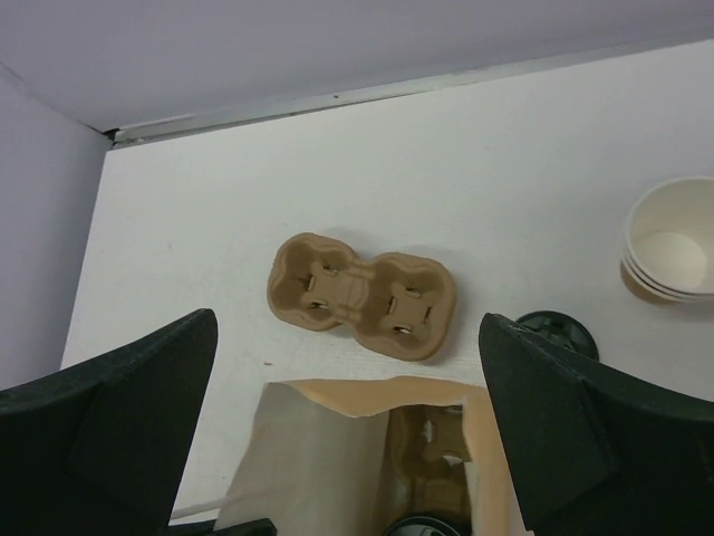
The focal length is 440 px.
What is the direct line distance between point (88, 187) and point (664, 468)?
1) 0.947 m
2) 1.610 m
1
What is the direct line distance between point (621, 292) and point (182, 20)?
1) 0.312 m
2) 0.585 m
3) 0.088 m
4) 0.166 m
2
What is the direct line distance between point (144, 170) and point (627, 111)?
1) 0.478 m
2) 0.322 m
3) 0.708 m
3
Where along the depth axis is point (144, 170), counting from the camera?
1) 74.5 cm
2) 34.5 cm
1
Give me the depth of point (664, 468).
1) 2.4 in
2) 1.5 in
1
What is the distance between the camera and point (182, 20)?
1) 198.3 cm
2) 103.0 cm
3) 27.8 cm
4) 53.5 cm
4
